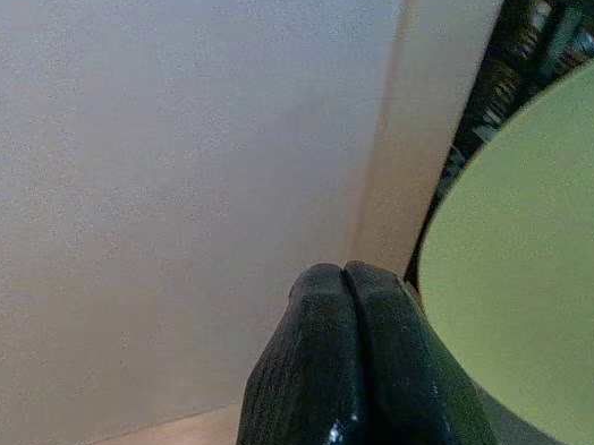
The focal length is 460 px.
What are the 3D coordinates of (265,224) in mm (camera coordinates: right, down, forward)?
(-37, 3, 550)

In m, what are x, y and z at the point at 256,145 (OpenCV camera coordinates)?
(-0.040, -0.077, 0.466)

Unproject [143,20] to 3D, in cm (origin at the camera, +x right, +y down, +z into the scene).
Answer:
(-11.6, -15.2, 35.3)

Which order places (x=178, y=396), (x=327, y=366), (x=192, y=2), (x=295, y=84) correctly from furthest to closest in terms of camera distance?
(x=178, y=396) > (x=295, y=84) > (x=192, y=2) > (x=327, y=366)

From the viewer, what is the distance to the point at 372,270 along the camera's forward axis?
0.089 metres

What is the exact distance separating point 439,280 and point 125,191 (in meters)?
0.310

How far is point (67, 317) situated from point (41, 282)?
71 millimetres

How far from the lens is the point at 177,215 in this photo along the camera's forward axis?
0.495 metres

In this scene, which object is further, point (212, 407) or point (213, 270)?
point (212, 407)

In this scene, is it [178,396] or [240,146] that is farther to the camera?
[178,396]

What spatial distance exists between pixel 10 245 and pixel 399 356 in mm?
492

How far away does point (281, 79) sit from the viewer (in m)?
0.424

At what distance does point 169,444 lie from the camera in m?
0.811

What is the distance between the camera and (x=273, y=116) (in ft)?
1.472

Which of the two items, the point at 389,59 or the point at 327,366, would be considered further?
the point at 389,59

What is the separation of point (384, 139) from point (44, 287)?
410 mm

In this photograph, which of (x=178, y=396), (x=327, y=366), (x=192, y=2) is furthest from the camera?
(x=178, y=396)

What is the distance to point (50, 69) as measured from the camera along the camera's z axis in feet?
1.169

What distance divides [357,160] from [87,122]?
28.0 centimetres

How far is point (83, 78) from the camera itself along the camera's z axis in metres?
0.369

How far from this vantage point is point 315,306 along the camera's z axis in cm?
7.4

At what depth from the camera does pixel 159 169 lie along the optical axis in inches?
17.66

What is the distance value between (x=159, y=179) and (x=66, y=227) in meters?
0.105
